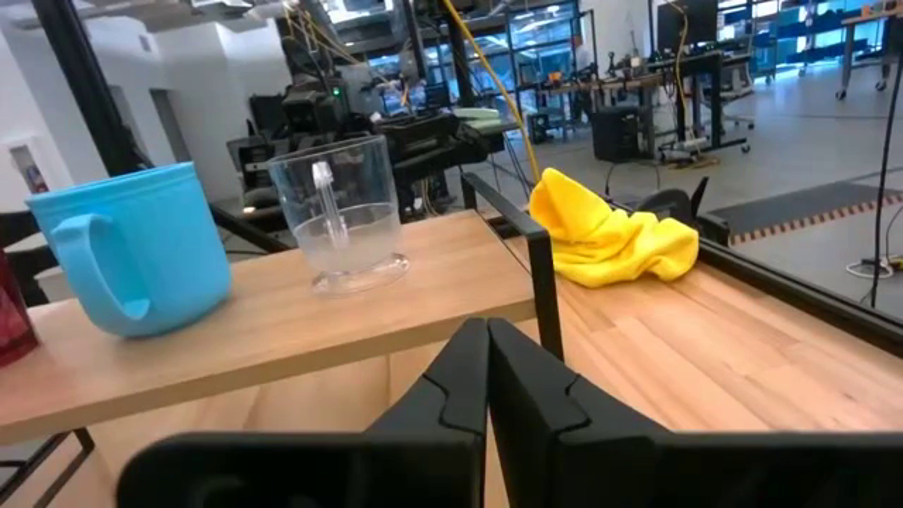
<question>The blue mug at x=127, y=225 — depth in centimeters?</question>
<answer>Approximately 24.1cm</answer>
<question>tool tip to the handle at x=86, y=230, distance please
Give it in centimeters.</question>
<answer>Approximately 22.6cm</answer>
<question>From the wrist camera, does the red cup at x=23, y=329 show up left or right of the gripper?</question>
<answer>Left</answer>
<question>Find the left/right offset of the blue mug at x=127, y=225 relative to the tips of the gripper. Give it in centimeters.</question>
<answer>Left 18.2cm</answer>
<question>The red cup at x=23, y=329: still ahead of the fingertips after they advance 30cm in the direction they face?</question>
<answer>Nope</answer>
